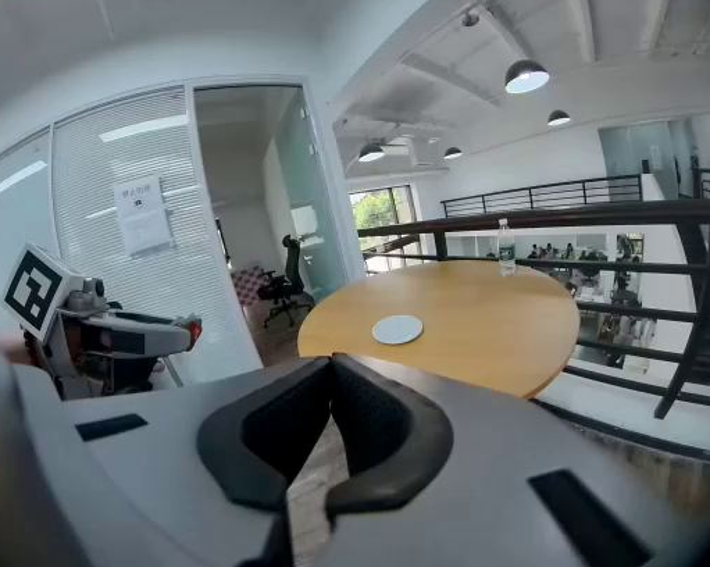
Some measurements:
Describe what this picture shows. A gripper with dark fingers points toward a round wooden table holding a white disc and a plastic bottle, on an indoor balcony beside a glass-walled room, with another gripper-like device at the left.
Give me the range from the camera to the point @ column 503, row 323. about 0.54 metres
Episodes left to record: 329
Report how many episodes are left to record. 329 episodes
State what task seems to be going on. Possibly handling items on a table
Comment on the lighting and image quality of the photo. The scene is fairly well lit, with wide-angle distortion and a slightly soft look.
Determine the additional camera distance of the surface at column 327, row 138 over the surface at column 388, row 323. about 0.76 metres
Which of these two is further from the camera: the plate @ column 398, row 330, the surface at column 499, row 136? the surface at column 499, row 136
